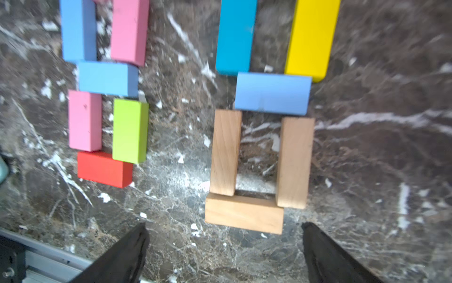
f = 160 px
<question>For a straight-on approach to the light-blue crossbar block near (266, 92), what lateral and vertical repositioning does the gripper need first? Give it in mm.</question>
<answer>Right 35mm and up 62mm.</answer>
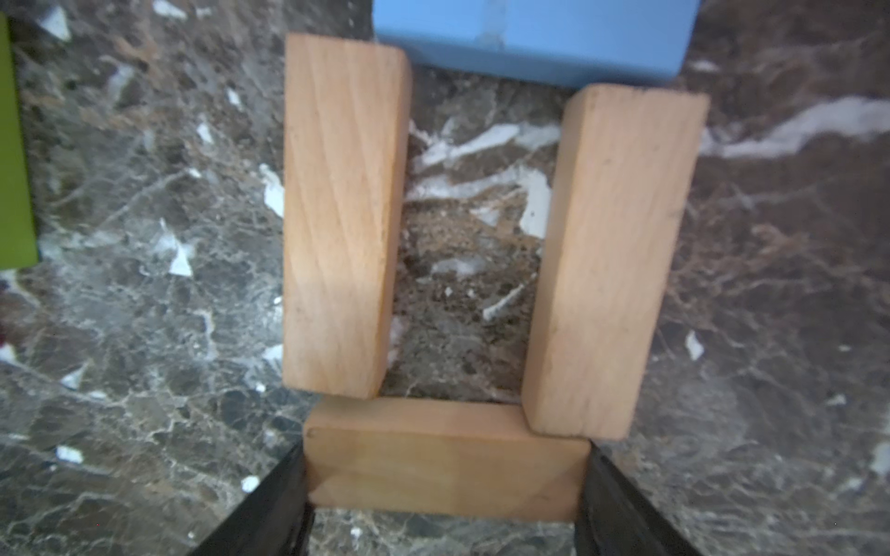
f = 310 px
<question>For a straight-on approach to the bare wooden block near (428, 456), what lateral and vertical repositioning does the gripper need first? Give it in mm.</question>
<answer>Left 4mm and up 13mm.</answer>
